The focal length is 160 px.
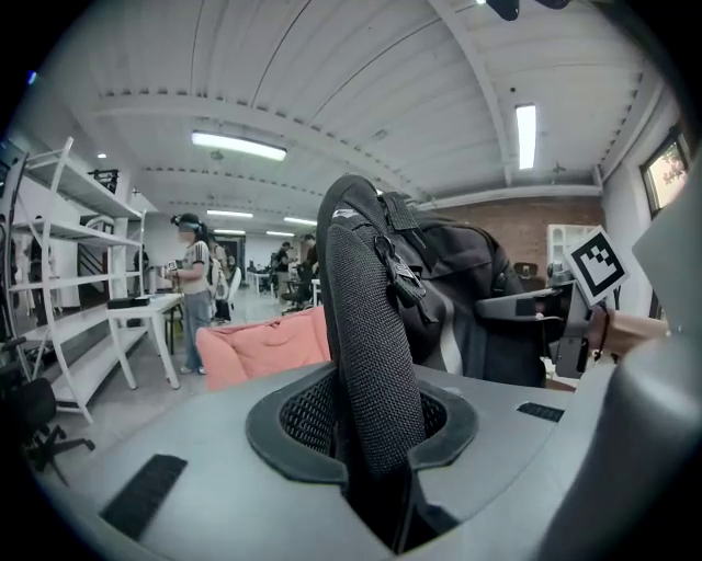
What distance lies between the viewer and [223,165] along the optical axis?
220.3 centimetres

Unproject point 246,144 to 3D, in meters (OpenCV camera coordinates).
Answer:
(-1.285, -1.613, 1.422)

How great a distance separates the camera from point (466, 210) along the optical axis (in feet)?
10.008

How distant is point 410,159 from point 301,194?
275.6 centimetres

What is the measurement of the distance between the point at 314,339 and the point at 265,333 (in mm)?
226

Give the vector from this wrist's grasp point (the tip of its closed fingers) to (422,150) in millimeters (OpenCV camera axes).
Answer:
(1035, -2048, 1955)

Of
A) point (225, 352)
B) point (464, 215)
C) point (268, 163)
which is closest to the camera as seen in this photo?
point (225, 352)

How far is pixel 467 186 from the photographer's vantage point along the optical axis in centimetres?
284.8

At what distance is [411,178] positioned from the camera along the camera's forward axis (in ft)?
9.667

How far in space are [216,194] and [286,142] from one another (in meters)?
2.805

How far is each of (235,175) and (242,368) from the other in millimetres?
3817

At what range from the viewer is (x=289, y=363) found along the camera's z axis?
0.597 meters

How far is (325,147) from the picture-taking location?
191.1 cm

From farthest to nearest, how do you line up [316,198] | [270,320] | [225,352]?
[316,198] > [270,320] > [225,352]

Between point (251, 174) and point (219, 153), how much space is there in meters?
1.329

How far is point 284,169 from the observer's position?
2671 mm

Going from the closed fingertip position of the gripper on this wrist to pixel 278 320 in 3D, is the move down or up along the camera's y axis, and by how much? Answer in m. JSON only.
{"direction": "down", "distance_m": 0.135}

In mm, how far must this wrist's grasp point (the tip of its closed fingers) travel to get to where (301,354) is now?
654

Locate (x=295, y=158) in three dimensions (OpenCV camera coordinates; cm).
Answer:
(-100.9, -207.7, 236.4)

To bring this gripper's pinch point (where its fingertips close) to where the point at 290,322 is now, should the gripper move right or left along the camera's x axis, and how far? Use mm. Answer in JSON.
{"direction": "left", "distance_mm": 310}

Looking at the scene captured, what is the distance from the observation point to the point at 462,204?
288.2 centimetres

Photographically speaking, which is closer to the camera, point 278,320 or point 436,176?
point 278,320

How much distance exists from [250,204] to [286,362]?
516.6 cm

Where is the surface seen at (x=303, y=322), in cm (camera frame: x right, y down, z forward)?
(-24.8, 20.6, 76.4)

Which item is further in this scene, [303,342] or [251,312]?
[251,312]

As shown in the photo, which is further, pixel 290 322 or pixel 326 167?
pixel 326 167

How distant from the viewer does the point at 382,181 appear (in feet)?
10.067
